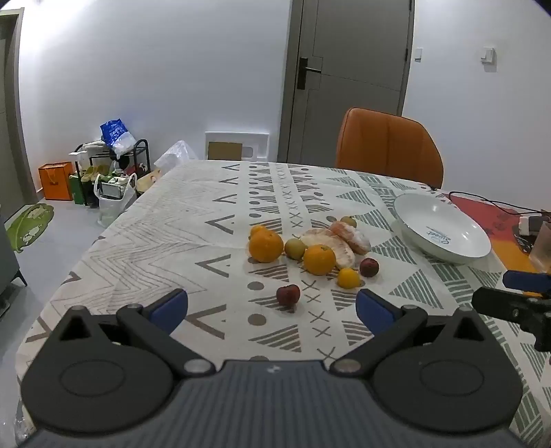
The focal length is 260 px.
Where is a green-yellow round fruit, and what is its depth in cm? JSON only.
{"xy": [295, 248], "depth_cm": 31.4}
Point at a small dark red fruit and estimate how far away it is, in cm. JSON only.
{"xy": [288, 295], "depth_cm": 24.7}
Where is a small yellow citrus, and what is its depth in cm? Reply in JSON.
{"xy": [349, 277], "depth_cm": 27.7}
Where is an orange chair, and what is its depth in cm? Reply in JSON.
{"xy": [389, 148], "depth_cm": 84.2}
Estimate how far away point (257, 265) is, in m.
0.30
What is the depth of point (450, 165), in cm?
108.2
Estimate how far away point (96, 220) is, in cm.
155.7
